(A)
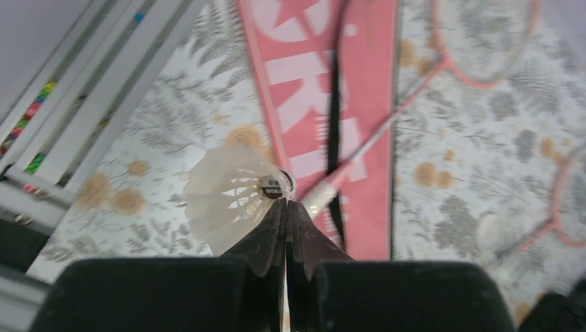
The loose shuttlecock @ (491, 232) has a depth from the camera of 51.4 centimetres.
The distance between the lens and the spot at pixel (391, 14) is 39.2 centimetres.
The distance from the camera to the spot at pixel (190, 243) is 34.4 centimetres.
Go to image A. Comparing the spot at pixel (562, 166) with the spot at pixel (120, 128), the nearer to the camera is the spot at pixel (120, 128).
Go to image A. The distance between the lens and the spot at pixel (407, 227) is 44.9 centimetres.
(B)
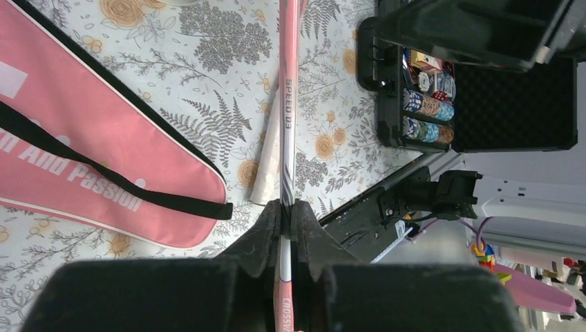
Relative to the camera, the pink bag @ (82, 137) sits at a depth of 28.0 centimetres.
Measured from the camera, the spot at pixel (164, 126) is 32.3 centimetres away.
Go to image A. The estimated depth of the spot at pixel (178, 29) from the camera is 32.8 centimetres.
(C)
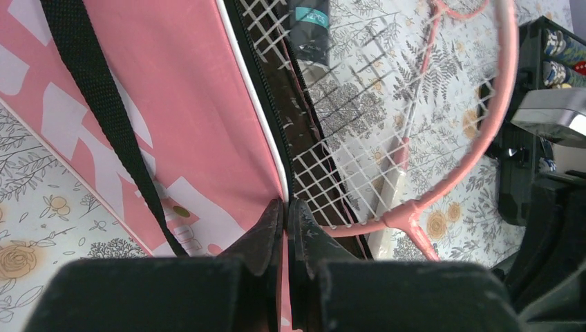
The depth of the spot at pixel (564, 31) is 47.4 centimetres.
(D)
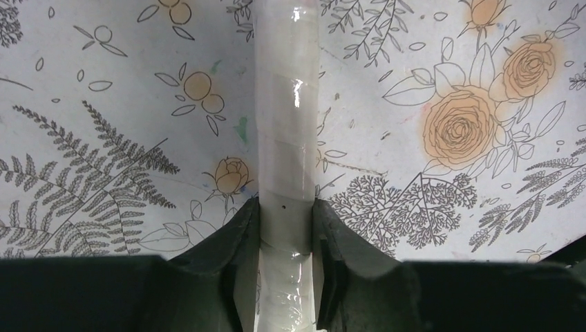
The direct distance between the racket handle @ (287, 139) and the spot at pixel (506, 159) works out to 12.1 centimetres.
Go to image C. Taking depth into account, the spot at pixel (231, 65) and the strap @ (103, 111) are 10.9 centimetres apart.
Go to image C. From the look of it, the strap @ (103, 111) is 18.2 centimetres from the camera.
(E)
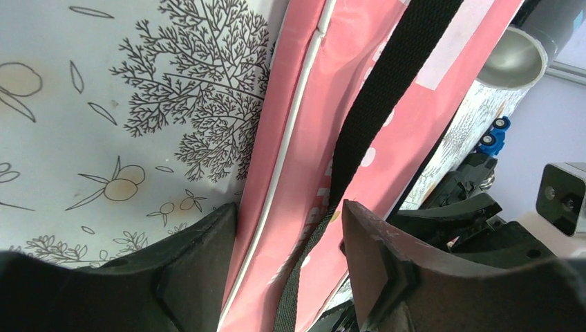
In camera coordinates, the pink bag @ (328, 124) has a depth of 13.4 centimetres.
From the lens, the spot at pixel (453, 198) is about 57.8 centimetres away.
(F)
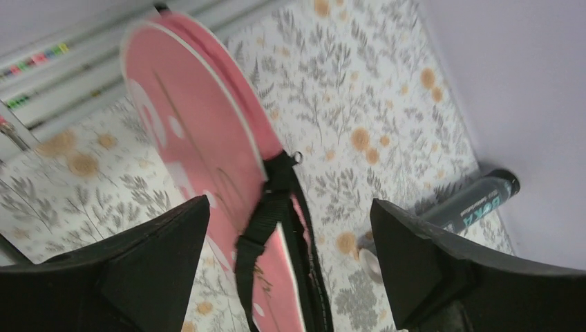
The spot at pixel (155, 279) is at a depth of 9.4 centimetres.
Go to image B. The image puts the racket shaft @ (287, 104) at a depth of 11.3 centimetres.
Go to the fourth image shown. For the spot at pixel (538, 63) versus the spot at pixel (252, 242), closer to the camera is the spot at pixel (252, 242).
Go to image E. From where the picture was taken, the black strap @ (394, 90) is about 13.3 centimetres away.
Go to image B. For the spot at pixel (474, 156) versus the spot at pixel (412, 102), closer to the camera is the spot at pixel (412, 102).
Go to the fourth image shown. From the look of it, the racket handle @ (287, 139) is 12.3 centimetres from the camera.
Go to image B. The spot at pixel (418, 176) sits 66.3 centimetres from the camera.
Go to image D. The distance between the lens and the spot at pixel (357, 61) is 13.4 centimetres.
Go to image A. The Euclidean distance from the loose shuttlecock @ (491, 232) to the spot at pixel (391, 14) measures 40.1 centimetres.
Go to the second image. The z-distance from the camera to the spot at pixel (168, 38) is 34.2 centimetres.
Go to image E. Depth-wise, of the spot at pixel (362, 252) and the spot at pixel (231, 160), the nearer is the spot at pixel (362, 252).
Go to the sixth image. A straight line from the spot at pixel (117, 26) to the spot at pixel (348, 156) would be 38.2 centimetres long.
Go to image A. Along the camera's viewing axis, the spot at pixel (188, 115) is 33.3 centimetres out.
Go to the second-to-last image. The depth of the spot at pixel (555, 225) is 20.7 centimetres.
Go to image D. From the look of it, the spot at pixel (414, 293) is 3.2 centimetres from the camera.
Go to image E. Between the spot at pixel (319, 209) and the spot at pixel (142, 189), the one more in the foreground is the spot at pixel (142, 189).
